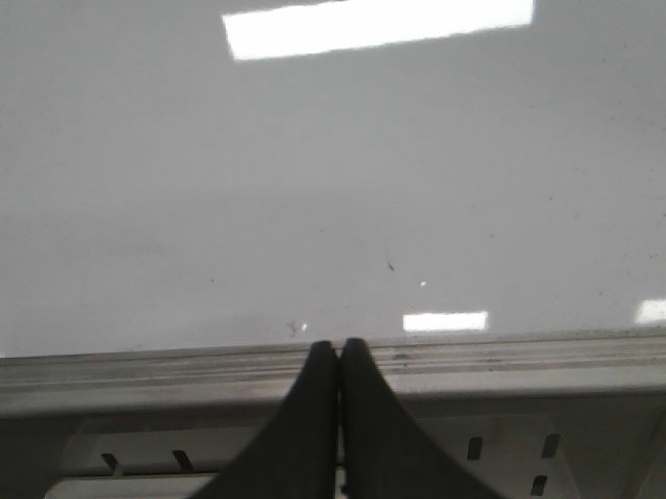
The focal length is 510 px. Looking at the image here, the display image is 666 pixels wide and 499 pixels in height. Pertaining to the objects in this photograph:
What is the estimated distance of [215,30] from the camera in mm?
197

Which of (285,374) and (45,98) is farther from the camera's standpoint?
(45,98)

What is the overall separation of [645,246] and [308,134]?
0.417ft

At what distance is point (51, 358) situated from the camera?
180mm

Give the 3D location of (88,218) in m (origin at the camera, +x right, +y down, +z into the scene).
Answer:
(-0.093, -0.007, 0.192)

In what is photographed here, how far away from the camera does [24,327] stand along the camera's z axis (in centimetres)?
18.5

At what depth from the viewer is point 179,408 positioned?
177mm

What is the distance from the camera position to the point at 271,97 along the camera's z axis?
0.194 meters

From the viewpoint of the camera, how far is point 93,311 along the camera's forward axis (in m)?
0.186

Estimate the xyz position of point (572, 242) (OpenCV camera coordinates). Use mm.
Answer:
(84, 1, 182)

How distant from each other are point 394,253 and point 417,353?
3.7 cm

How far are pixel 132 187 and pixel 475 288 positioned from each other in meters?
0.132

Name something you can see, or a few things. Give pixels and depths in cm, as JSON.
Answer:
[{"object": "rail", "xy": [541, 364], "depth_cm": 16.5}]

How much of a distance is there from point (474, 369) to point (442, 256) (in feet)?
0.135

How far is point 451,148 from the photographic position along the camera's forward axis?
189 mm

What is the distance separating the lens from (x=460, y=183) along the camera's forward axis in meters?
0.187
